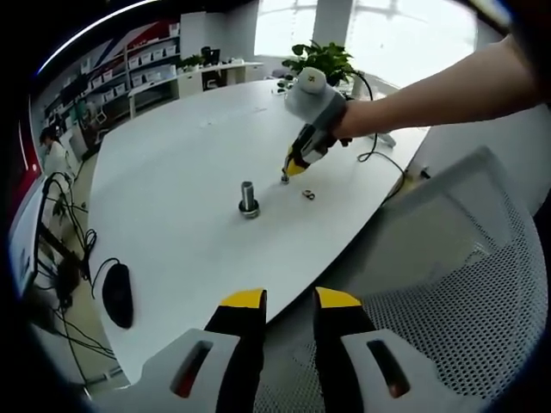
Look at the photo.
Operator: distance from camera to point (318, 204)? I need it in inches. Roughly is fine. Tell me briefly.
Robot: 14 in from the camera.
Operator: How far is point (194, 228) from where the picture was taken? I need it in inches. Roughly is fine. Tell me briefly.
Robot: Somewhere near 11 in.
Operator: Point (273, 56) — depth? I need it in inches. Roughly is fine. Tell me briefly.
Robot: Its depth is about 112 in.
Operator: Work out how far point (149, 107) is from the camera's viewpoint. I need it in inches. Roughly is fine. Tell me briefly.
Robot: It's roughly 124 in from the lens.
